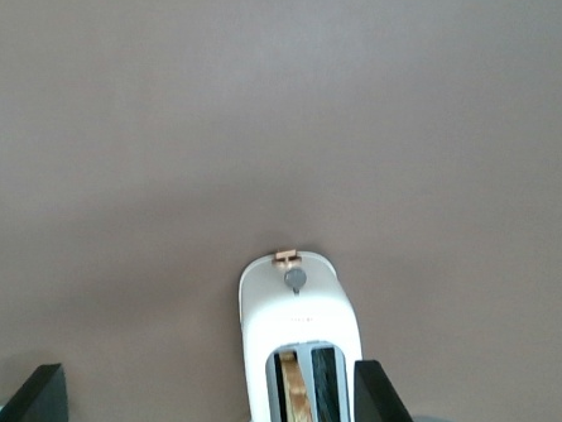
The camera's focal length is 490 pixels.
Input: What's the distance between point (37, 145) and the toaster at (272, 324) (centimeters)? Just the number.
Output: 39.3
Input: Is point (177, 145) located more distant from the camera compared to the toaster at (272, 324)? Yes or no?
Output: Yes
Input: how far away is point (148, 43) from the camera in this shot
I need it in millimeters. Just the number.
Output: 611
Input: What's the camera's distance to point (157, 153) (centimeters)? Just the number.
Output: 64.4
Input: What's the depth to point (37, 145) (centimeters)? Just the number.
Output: 63.1
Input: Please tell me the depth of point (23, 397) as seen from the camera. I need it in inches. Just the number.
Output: 5.4
